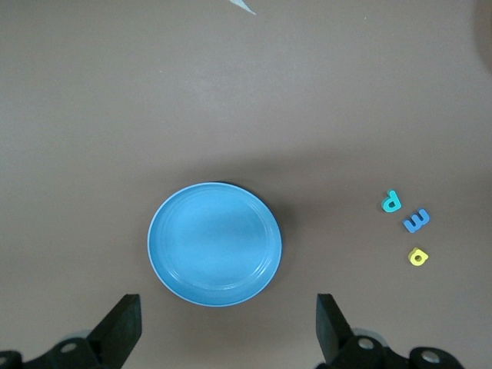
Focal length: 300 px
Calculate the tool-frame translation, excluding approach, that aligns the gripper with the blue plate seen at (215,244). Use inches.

left by 1.6 inches; down by 2.0 inches

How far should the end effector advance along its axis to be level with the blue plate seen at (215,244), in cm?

28.9 centimetres

